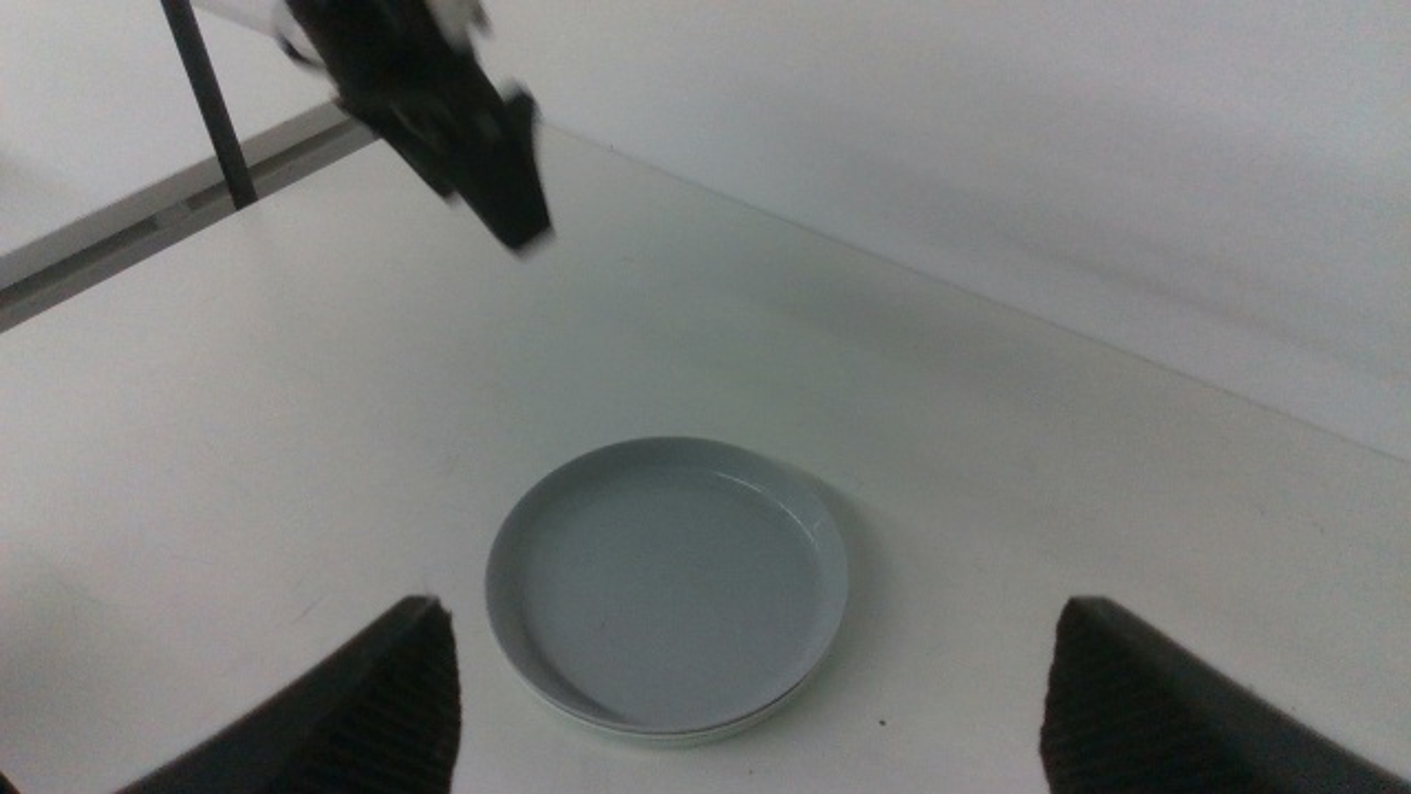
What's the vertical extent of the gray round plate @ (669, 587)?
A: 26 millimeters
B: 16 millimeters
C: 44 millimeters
B
